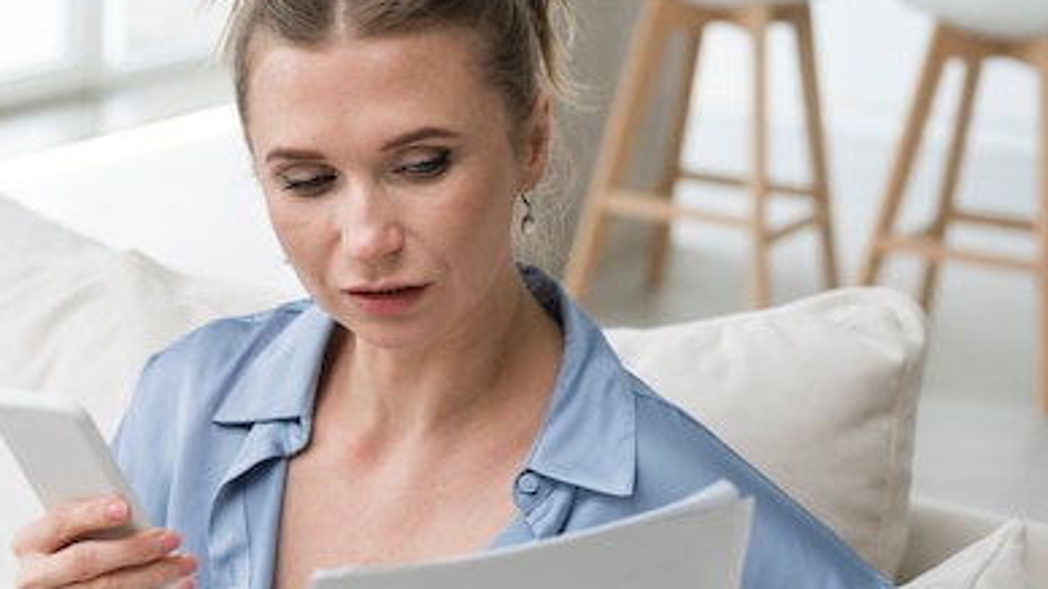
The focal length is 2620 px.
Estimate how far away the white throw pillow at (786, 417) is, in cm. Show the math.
Edge pixels: (606, 333), (898, 572)
Actual size: about 25.7 cm
Size in the image = sqrt((898 - 606)^2 + (572 - 333)^2) = 377 px
Distance from the camera = focal length * actual size / size in the image = 2620 * 25.7 / 377 = 178.6 cm
